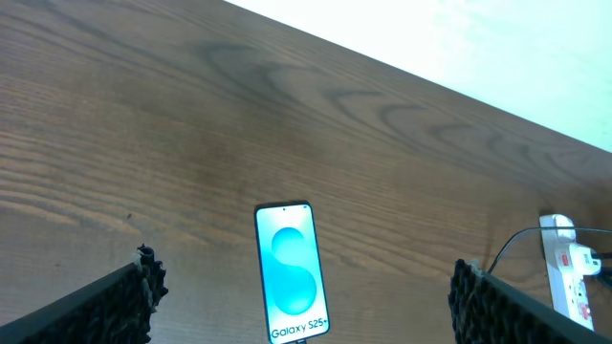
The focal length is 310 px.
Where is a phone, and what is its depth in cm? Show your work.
Location: (290, 261)
Endpoints: (261, 275), (320, 267)
Span in pixels = √((320 - 261)² + (275 - 267)²) = 60 px
True span ≈ 7.4 cm
Distance = focal length · true span / span in pixels = 310 · 7.4 / 60 = 38.2 cm
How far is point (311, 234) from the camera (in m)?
0.396
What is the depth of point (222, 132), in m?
0.400
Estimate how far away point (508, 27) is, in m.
0.450
